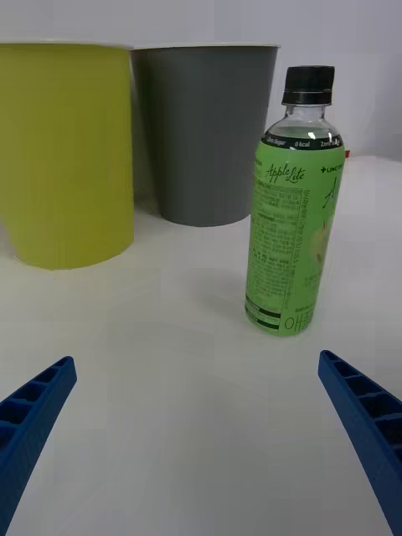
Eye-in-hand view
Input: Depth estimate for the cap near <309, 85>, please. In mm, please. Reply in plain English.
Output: It's 203 mm away.
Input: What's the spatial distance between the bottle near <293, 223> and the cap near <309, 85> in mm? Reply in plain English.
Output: Roughly 87 mm in a straight line.
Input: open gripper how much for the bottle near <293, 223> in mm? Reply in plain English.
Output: Maybe 61 mm.
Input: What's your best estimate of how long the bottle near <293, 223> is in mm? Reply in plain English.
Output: It's about 201 mm long.
